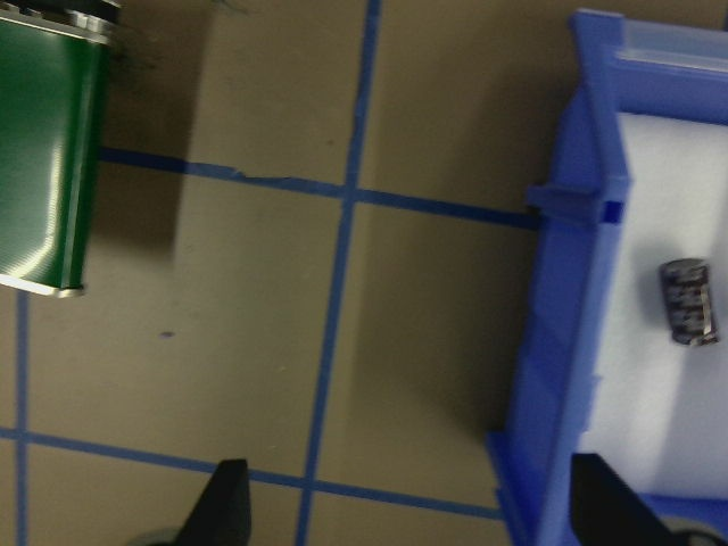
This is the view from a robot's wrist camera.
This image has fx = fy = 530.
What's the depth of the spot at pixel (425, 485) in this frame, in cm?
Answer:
42.8 cm or so.
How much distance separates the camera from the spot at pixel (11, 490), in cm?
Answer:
Around 44.5 cm.
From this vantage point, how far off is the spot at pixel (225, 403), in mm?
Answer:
421 mm.
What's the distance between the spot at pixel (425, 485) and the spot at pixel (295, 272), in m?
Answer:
They're about 0.204 m apart.
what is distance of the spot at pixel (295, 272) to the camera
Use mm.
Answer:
The camera is 396 mm from the spot at pixel (295, 272).
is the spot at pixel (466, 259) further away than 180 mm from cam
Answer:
yes
